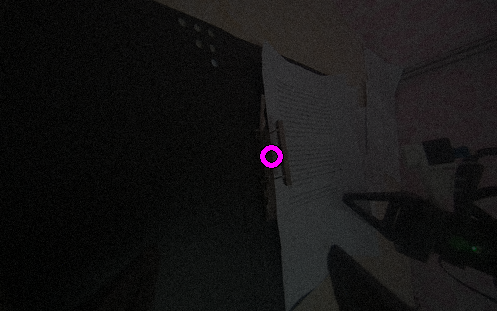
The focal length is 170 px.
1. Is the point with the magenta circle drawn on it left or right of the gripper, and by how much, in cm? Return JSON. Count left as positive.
{"left_cm": -3.5}
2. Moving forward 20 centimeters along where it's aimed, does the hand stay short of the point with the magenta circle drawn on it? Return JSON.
{"estimate": false}
